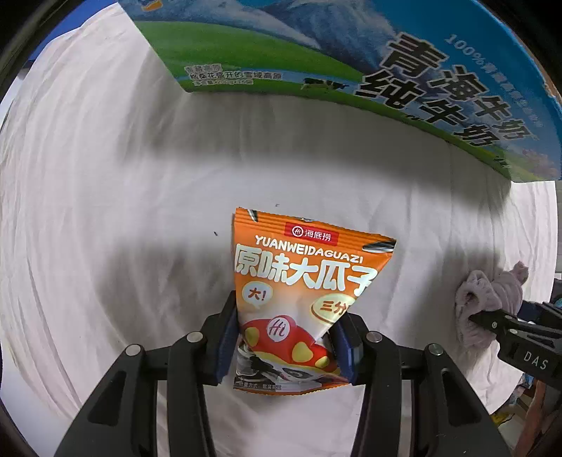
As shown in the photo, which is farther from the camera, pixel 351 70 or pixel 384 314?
pixel 384 314

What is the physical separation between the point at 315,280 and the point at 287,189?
0.073 meters

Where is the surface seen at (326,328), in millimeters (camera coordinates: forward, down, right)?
(85, 39, 19)

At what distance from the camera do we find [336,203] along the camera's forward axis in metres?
0.140

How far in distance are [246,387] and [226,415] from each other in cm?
11.0

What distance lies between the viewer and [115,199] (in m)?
0.134

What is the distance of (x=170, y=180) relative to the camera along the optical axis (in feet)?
0.444

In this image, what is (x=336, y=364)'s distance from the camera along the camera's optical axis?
85mm

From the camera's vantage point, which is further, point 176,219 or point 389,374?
point 176,219

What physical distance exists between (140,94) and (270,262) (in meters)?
0.197

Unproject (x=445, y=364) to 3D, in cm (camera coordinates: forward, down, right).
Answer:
(5.3, 4.8, 6.2)

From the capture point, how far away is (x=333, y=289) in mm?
85

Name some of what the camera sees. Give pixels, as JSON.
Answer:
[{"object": "milk carton box", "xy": [351, 59]}]

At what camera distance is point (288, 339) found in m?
0.087

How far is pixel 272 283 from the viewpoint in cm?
8.7

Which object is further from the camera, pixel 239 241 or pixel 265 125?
pixel 265 125

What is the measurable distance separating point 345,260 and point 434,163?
5.37 inches

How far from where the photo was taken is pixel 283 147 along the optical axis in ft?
0.448
